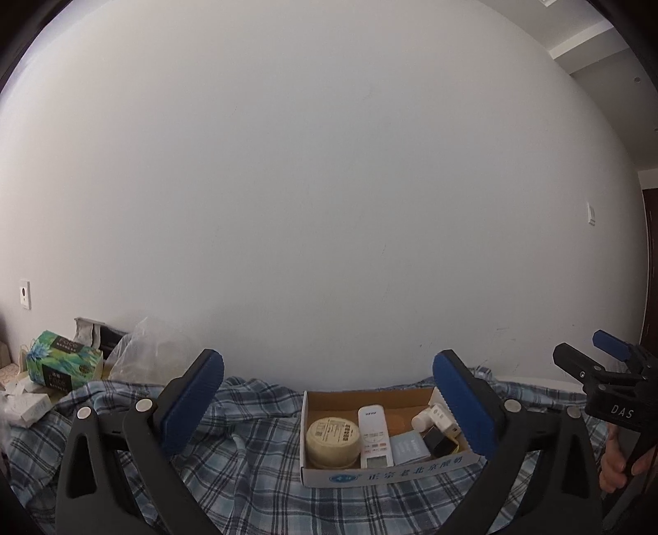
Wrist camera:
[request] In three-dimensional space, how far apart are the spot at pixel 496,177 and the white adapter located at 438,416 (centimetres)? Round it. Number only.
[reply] 56
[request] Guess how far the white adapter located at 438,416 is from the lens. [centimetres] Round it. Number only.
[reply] 30
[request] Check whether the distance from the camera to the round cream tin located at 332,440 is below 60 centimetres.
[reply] yep
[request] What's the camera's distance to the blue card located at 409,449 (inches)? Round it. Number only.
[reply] 10
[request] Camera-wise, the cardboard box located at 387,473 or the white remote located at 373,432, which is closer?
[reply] cardboard box
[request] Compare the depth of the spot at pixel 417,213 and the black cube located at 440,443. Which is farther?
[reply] spot at pixel 417,213
